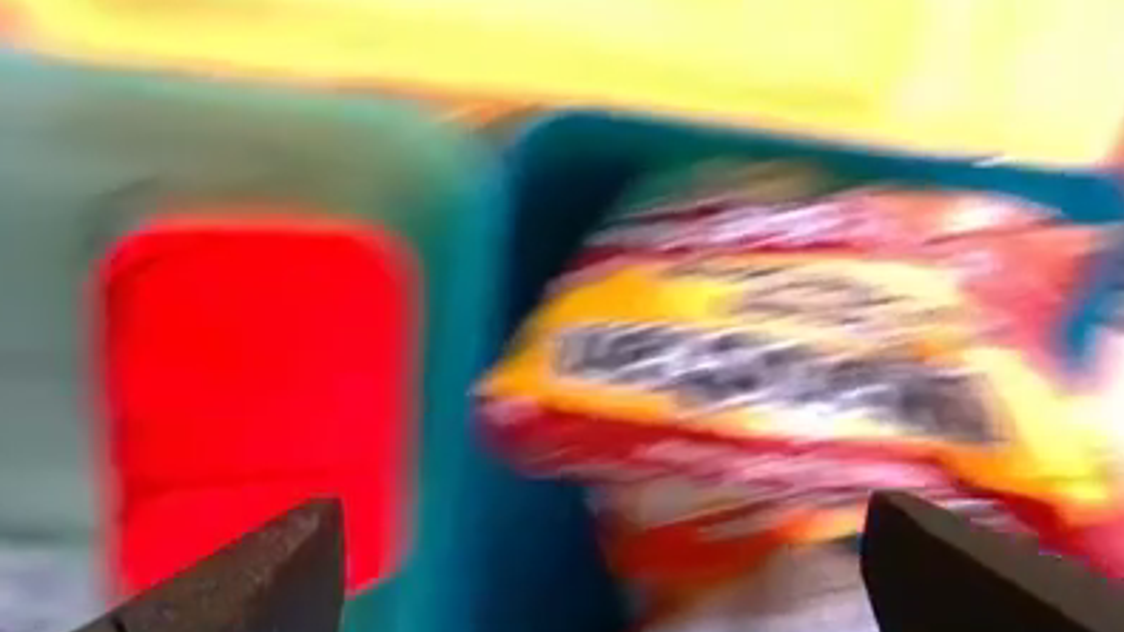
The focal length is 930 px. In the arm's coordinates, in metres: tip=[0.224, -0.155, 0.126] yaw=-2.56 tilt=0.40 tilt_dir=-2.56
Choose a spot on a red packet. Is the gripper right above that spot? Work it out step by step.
Red packet: pixel (257, 391)
Spot straight below the gripper: (426, 349)
Offset right in the image: about -0.032 m
Offset up in the image: about 0.003 m
Image right, in the arm's axes = (cos(yaw), sin(yaw)) = (cos(-2.56), sin(-2.56)) = (-0.836, -0.549)
Image up, in the arm's axes = (-sin(yaw), cos(yaw)) = (0.549, -0.836)
Move = offset right * image right + offset up * image up = -0.032 * (-0.836, -0.549) + 0.003 * (0.549, -0.836) = (0.028, 0.015) m
Target = tip + move = (0.224, -0.155) + (0.028, 0.015) = (0.252, -0.140) m
Length of the move = sqrt(0.028^2 + 0.015^2) = 0.032 m
Lined up (within 0.02 m)? 0.032 >= 0.02, so no
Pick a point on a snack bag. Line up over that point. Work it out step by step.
Snack bag: pixel (815, 405)
Spot straight below the gripper: (426, 349)
Offset right in the image: about 0.067 m
Offset up in the image: about -0.011 m
Image right, in the arm's axes = (cos(yaw), sin(yaw)) = (cos(-2.56), sin(-2.56)) = (-0.836, -0.549)
Image up, in the arm's axes = (-sin(yaw), cos(yaw)) = (0.549, -0.836)
Move = offset right * image right + offset up * image up = 0.067 * (-0.836, -0.549) + (-0.011) * (0.549, -0.836) = (-0.062, -0.028) m
Target = tip + move = (0.224, -0.155) + (-0.062, -0.028) = (0.162, -0.183) m
Length of the move = sqrt((-0.062)^2 + (-0.028)^2) = 0.068 m
Lined up already (within 0.02 m)? 0.068 >= 0.02, so no
